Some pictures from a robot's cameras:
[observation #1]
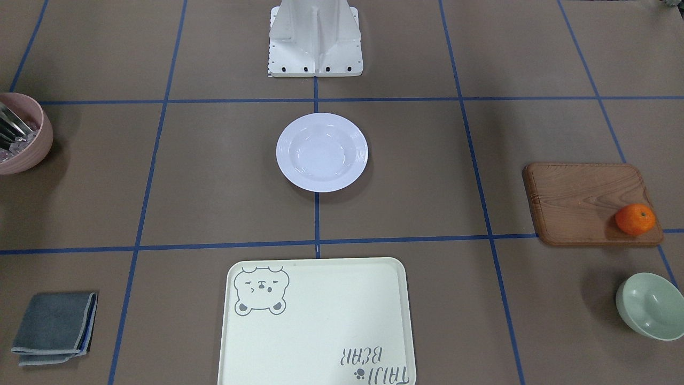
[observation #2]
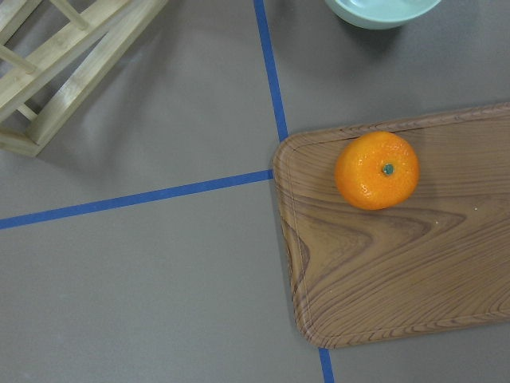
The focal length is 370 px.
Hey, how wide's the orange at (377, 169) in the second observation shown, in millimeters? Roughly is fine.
73 mm

